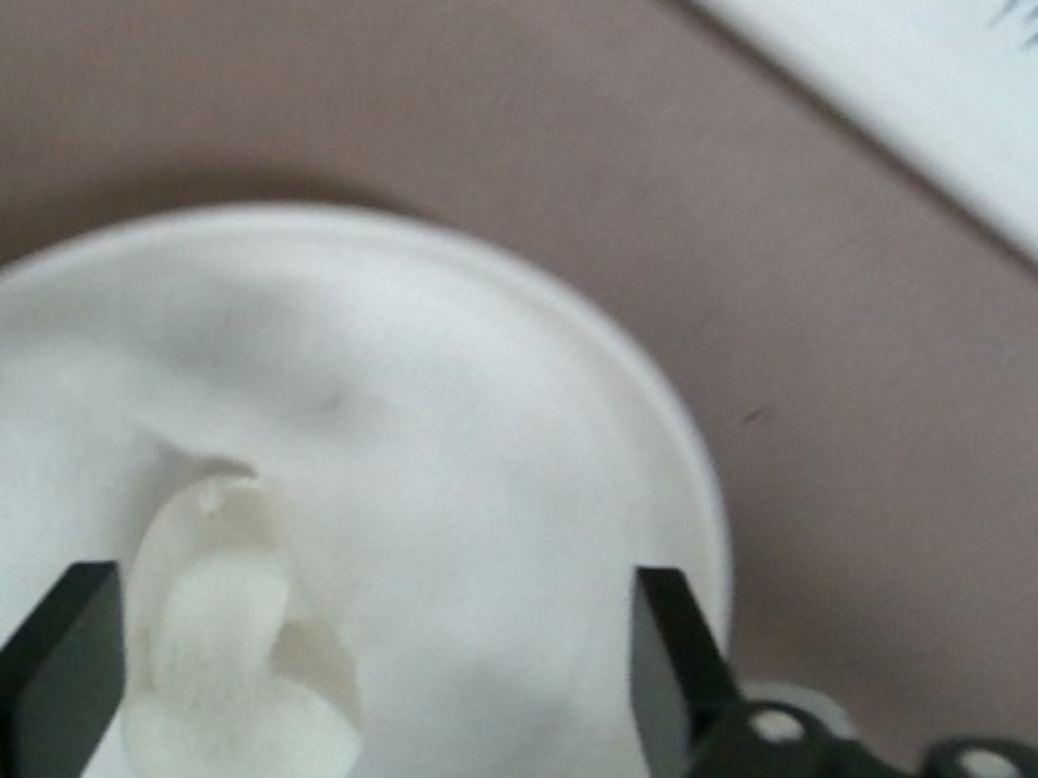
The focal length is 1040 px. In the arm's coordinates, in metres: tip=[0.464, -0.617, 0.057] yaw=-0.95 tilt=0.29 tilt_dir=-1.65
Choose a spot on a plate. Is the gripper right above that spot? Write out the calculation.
Plate: pixel (465, 441)
Spot straight below the gripper: (333, 491)
Error right in the picture ≈ 0.027 m
Error up in the picture ≈ 0.007 m
Picture right, in the arm's axes = (cos(yaw), sin(yaw)) = (cos(-0.95), sin(-0.95)) = (0.582, -0.813)
Picture up, in the arm's axes = (-sin(yaw), cos(yaw)) = (0.813, 0.582)
Move = error right · picture right + error up · picture up = 0.027 · (0.582, -0.813) + 0.007 · (0.813, 0.582) = (0.021, -0.018) m
New position = tip + move = (0.464, -0.617) + (0.021, -0.018) = (0.485, -0.635) m
Distance to move = √(0.021² + (-0.018)²) = 0.028 m
Lined up (within 0.02 m)? 0.028 ≥ 0.02, so no
